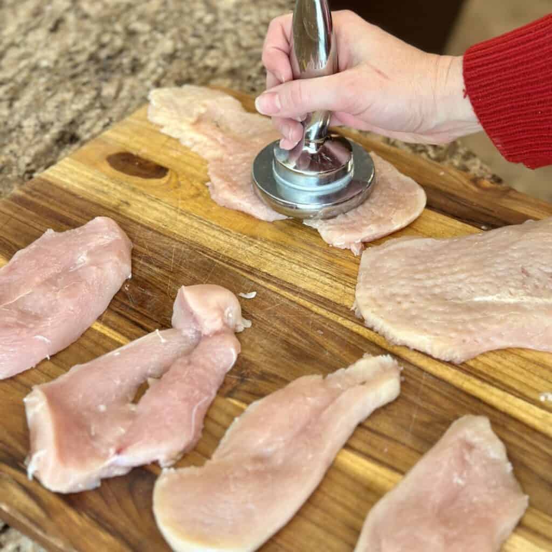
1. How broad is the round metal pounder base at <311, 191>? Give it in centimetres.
The real width of the round metal pounder base at <311, 191> is roughly 7.5cm.
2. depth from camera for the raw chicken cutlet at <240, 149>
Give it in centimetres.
The raw chicken cutlet at <240, 149> is at a depth of 68.6cm.
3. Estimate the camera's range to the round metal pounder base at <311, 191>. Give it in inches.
From where the picture was taken, the round metal pounder base at <311, 191> is about 25.0in away.
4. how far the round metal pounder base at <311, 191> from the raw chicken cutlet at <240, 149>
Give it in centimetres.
The segment joining the round metal pounder base at <311, 191> and the raw chicken cutlet at <240, 149> has a length of 7.6cm.
